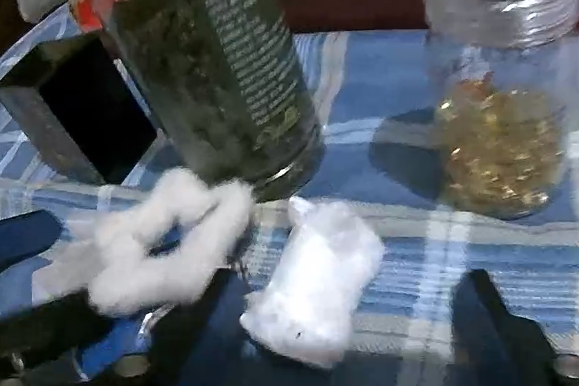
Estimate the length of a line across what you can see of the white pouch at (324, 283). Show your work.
Real span ≈ 2.5 cm
Endpoints: (276, 265), (360, 297)
Span in the image = √((360 − 276)² + (297 − 265)²) = 90 px
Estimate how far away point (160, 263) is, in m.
0.123
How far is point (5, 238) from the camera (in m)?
0.159
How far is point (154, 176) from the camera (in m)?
0.192
